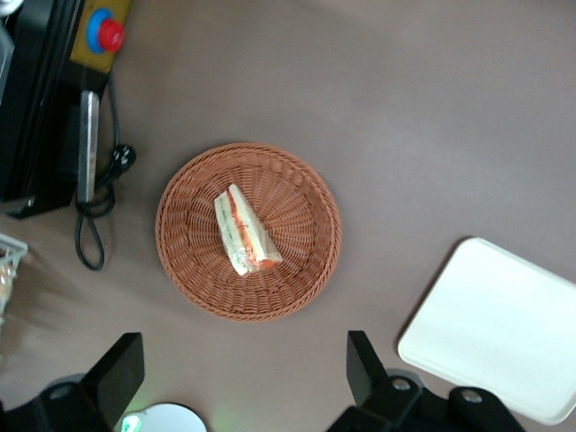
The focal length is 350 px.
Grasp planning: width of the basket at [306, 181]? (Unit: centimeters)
29.5

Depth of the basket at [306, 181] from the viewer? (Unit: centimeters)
54.5

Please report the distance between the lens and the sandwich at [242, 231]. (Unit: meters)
0.512

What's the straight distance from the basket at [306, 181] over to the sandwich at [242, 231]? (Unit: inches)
5.0

